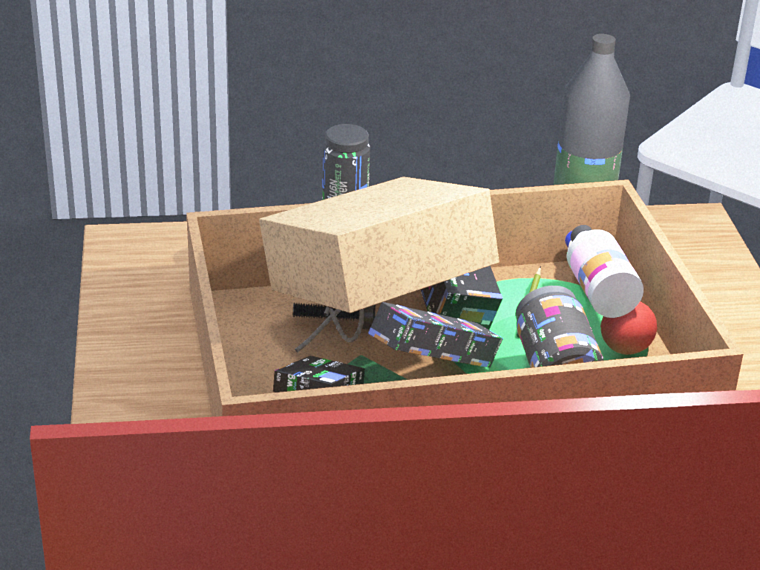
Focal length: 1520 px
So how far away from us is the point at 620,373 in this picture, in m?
Approx. 1.72m.
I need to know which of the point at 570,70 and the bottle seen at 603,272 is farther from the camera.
The point at 570,70.
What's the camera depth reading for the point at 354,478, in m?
Approx. 1.52m.
